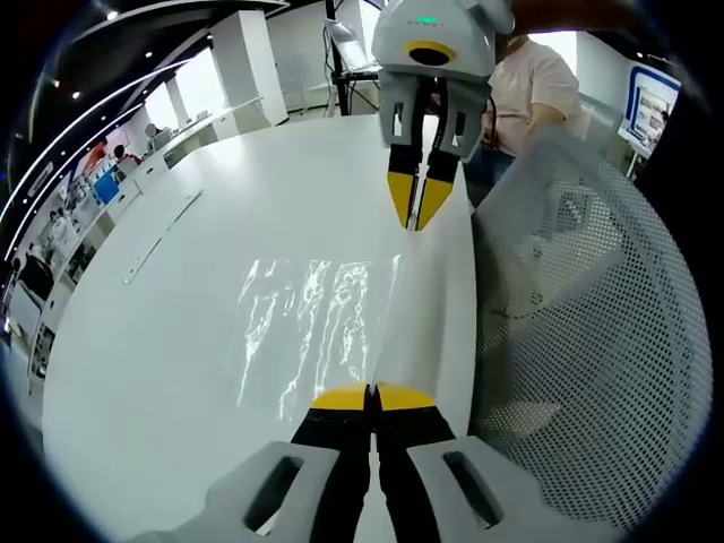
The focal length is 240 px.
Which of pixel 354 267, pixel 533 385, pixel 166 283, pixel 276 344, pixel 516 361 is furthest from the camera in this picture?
pixel 166 283

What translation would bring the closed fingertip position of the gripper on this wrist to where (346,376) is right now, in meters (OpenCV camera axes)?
(-0.016, 0.034, 0.061)

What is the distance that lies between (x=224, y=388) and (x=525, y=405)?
0.860 ft

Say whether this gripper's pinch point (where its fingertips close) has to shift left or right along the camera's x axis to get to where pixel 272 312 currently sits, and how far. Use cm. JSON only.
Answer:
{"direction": "left", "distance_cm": 9.8}

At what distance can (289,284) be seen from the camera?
25.3cm

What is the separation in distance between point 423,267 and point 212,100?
5604 mm

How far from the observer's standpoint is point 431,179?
0.172 meters

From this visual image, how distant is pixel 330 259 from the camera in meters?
0.270

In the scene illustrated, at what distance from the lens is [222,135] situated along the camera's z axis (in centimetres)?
225.2

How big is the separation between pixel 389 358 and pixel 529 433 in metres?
0.134

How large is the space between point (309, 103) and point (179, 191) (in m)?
4.616

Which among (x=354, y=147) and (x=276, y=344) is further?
(x=354, y=147)

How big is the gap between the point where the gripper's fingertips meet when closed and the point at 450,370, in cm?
9.2

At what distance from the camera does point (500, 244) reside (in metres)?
0.231

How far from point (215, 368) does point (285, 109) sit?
4.762 metres

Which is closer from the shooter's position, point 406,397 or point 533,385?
point 406,397

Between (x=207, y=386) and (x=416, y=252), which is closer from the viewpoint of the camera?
(x=207, y=386)

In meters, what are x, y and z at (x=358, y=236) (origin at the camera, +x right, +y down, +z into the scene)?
(-0.014, -0.045, 0.288)

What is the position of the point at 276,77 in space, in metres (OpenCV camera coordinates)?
(-1.680, -3.560, 2.999)

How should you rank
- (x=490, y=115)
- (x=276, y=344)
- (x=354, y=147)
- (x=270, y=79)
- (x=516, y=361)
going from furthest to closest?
(x=270, y=79) > (x=490, y=115) > (x=354, y=147) > (x=276, y=344) > (x=516, y=361)

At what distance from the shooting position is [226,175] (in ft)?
1.661

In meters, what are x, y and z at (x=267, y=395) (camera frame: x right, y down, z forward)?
(-0.089, 0.106, 0.177)

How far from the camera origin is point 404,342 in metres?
0.199

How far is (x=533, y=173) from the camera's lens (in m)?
0.193

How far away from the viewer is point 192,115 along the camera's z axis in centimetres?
317.8

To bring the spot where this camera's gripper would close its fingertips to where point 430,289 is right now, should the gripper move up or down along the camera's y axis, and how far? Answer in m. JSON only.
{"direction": "up", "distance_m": 0.036}

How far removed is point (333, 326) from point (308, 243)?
12.2 cm
